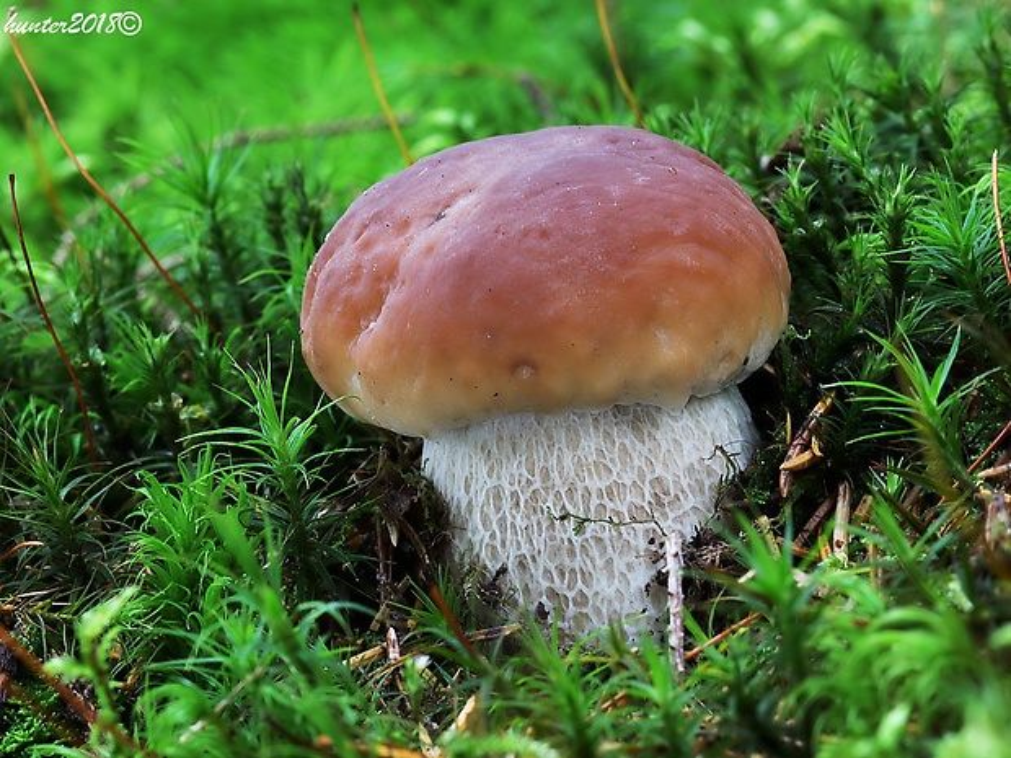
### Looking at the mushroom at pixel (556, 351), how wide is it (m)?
The mushroom at pixel (556, 351): about 0.083 meters.

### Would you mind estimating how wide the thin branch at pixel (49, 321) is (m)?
Looks like 0.001 meters.

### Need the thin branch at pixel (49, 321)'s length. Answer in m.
I'd put the thin branch at pixel (49, 321) at 0.054 meters.

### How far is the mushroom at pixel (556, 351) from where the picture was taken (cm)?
Roughly 20.2 centimeters.

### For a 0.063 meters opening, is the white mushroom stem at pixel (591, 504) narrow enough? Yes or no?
Yes

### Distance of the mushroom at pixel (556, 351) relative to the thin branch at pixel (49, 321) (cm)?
About 10.4 centimeters.

